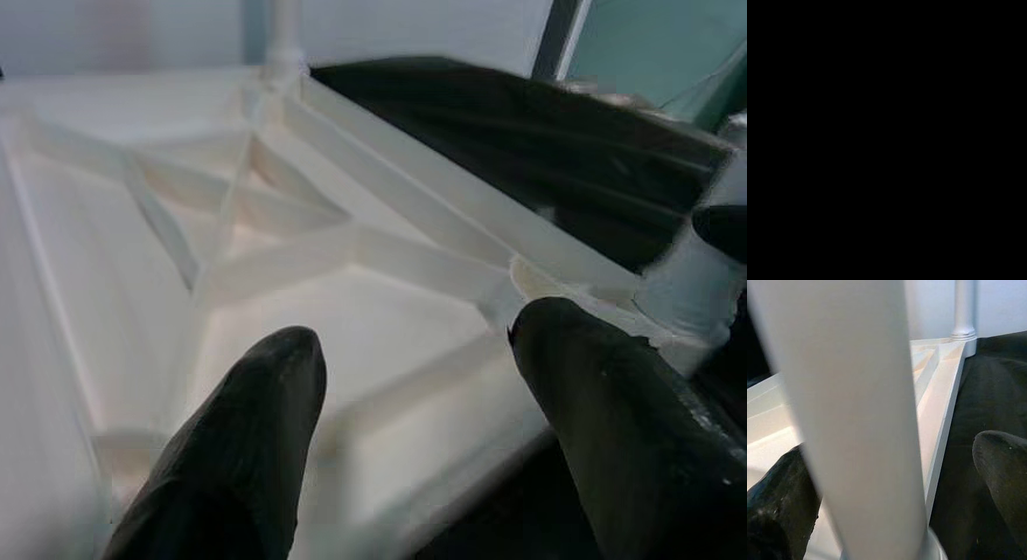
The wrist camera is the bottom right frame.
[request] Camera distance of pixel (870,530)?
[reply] Roughly 73 millimetres.
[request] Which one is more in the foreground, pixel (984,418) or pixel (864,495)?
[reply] Pixel (864,495) is closer to the camera.
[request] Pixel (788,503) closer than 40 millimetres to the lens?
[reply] no
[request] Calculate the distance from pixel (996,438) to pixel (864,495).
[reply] Estimated: 52 millimetres.
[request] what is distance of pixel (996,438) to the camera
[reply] 86 millimetres, roughly.
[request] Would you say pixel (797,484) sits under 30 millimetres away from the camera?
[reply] no
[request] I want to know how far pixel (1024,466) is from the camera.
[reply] Roughly 70 millimetres from the viewpoint.
